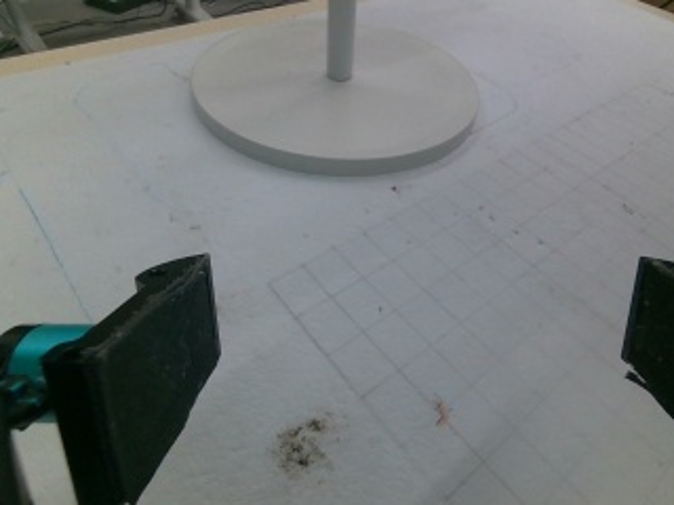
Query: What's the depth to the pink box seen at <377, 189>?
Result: This photo doesn't show any pink box.
